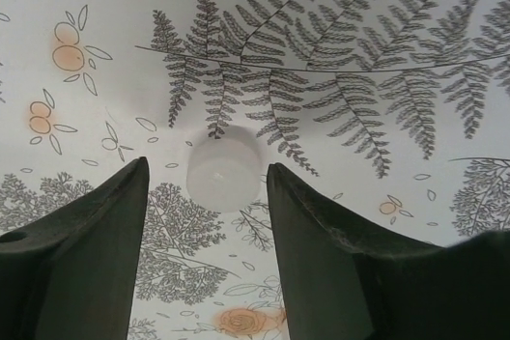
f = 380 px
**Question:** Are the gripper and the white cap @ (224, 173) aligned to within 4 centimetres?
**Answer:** Yep

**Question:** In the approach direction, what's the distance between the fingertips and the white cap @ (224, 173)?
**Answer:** About 7 millimetres, forward only.

